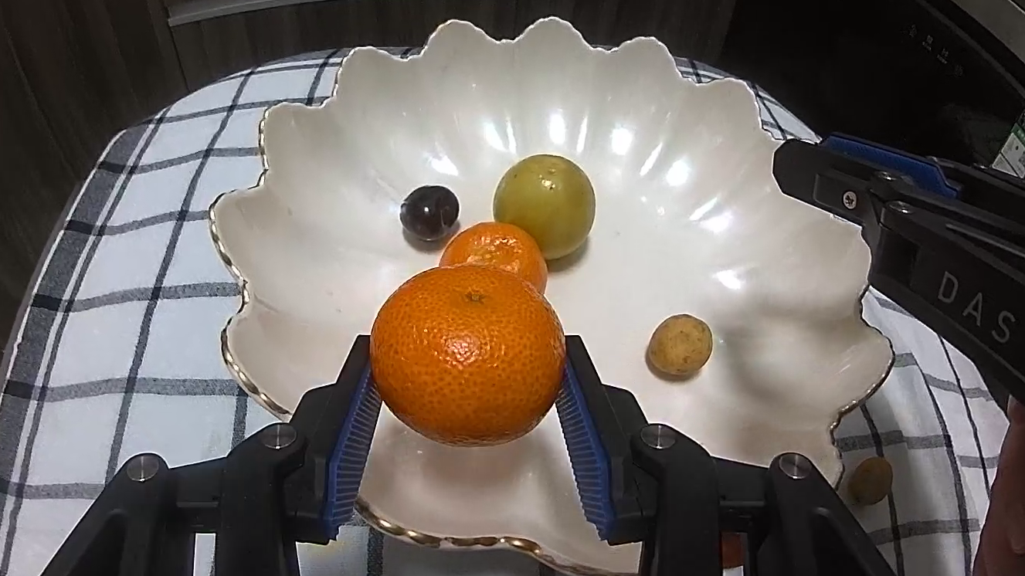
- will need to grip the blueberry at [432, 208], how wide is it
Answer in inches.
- 1.1 in.
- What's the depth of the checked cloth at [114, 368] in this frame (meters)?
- 0.173 m.
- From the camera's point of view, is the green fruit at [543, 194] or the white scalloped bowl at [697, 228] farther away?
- The white scalloped bowl.
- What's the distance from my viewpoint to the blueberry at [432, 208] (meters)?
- 0.215 m.
